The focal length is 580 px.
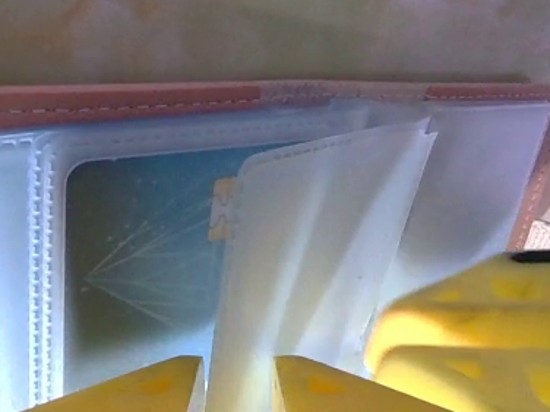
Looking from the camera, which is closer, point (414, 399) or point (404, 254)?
point (414, 399)

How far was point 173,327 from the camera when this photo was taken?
99 millimetres

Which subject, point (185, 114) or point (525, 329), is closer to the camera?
point (185, 114)

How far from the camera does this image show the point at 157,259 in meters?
0.092

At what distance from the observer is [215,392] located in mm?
109

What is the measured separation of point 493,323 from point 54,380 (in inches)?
3.11

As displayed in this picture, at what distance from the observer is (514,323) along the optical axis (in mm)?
112

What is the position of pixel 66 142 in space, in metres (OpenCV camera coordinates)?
(-0.029, -0.009, 0.077)

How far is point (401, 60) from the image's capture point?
0.120 metres

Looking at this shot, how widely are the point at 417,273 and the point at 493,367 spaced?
0.055 m

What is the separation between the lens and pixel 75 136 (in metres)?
0.078

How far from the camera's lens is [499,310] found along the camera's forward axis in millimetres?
113

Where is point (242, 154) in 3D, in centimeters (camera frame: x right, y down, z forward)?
(-0.6, -0.9, 9.7)

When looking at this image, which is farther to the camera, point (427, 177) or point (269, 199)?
point (427, 177)

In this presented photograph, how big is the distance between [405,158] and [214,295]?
0.055 metres

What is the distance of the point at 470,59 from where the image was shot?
134 mm

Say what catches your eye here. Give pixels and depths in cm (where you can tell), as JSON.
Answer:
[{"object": "pocketed card", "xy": [147, 243], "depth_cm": 8.9}, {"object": "clear plastic leaf", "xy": [304, 243]}]

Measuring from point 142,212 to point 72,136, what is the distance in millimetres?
16
